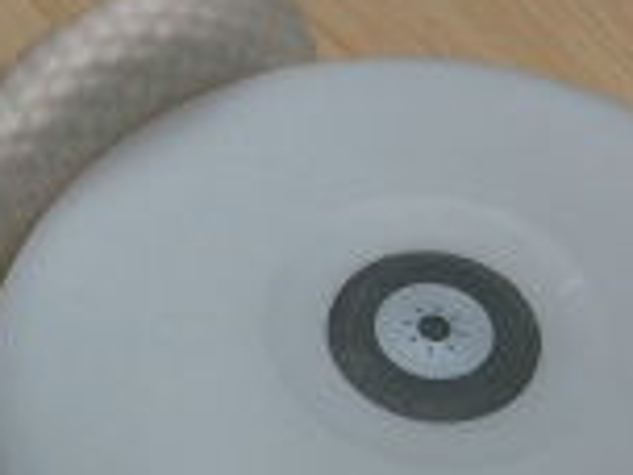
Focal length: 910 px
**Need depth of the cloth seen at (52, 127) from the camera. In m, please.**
Approx. 0.091 m

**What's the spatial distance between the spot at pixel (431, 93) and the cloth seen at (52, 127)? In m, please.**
Approx. 0.038 m

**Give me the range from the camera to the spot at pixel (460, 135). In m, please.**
Approx. 0.089 m

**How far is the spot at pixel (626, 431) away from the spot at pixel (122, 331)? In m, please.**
Approx. 0.040 m

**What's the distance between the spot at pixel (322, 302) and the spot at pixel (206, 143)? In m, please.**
Approx. 0.021 m

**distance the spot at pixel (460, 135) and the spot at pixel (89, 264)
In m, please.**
Approx. 0.037 m

